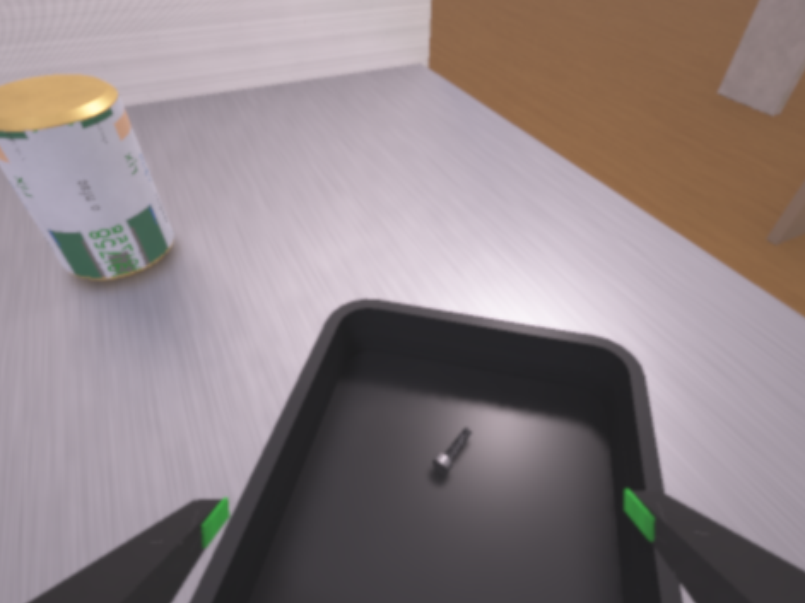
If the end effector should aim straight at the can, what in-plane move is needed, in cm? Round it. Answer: You'd go 20 centimeters to the left and 11 centimeters up.
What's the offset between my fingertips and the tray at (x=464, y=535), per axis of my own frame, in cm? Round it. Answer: Roughly 2 centimeters to the right, 5 centimeters down and 7 centimeters forward.
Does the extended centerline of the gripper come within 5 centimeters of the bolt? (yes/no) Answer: yes
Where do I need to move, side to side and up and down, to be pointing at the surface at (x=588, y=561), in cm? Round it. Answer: 7 centimeters to the right and 6 centimeters down.
